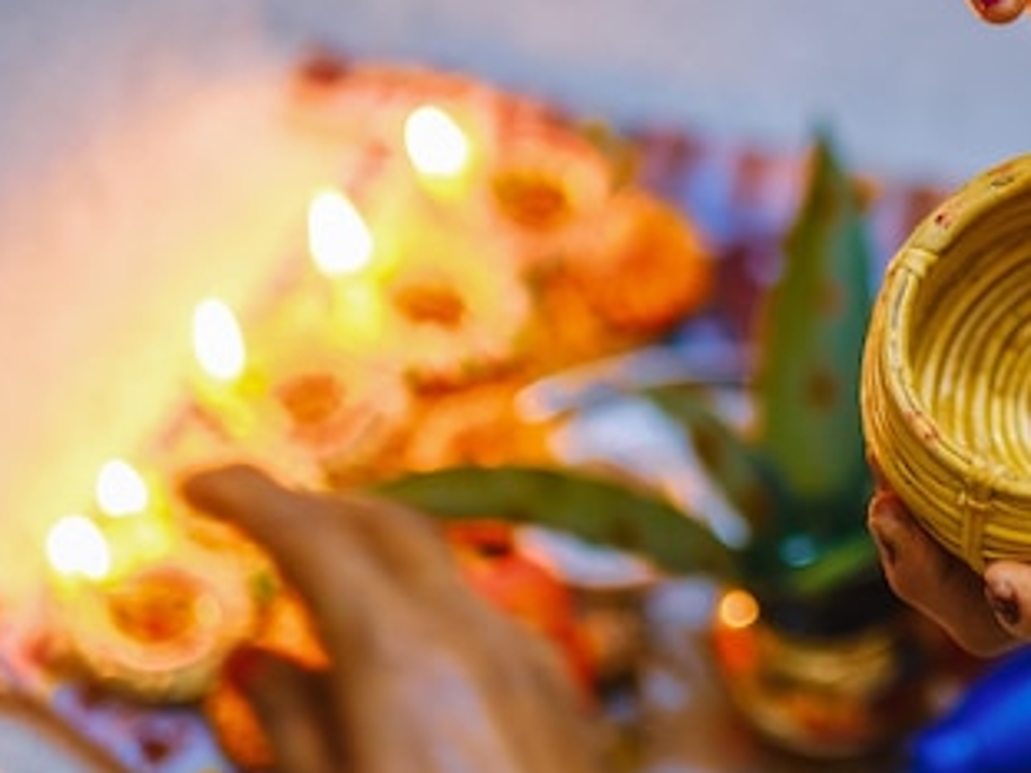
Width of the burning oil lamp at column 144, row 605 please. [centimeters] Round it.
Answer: 7
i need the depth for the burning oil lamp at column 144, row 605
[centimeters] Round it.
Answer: 108
